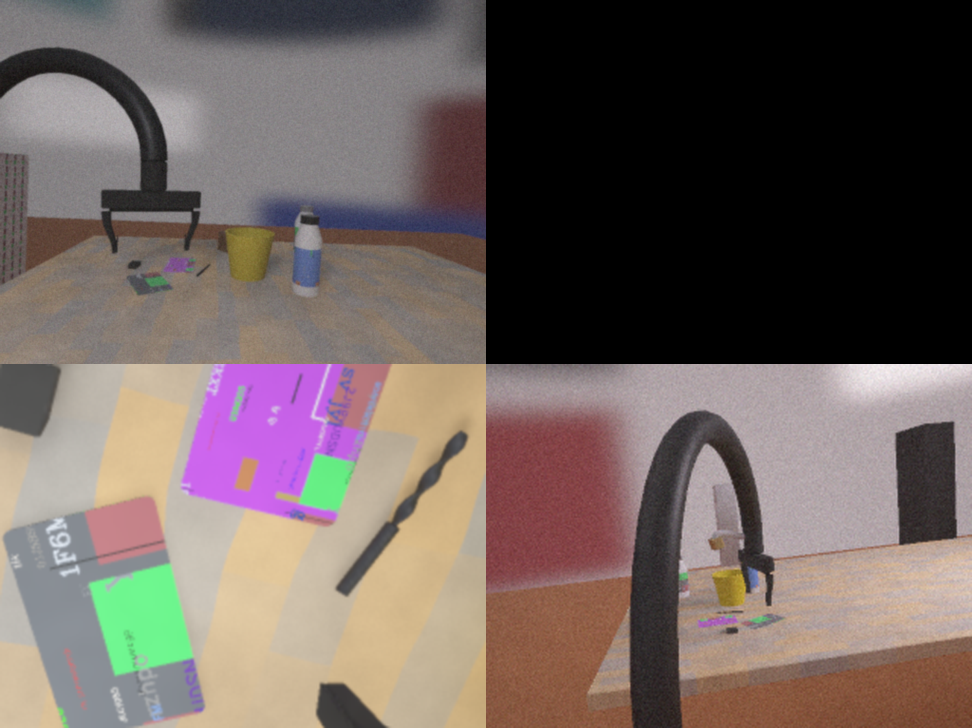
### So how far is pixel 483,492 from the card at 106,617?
approx. 134 millimeters

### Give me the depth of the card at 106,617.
approx. 176 millimeters

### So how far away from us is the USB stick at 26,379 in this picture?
approx. 138 millimeters

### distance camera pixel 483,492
approx. 195 millimeters

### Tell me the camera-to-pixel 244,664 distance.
approx. 195 millimeters

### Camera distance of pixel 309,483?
approx. 179 millimeters

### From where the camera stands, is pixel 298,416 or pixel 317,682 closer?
pixel 298,416

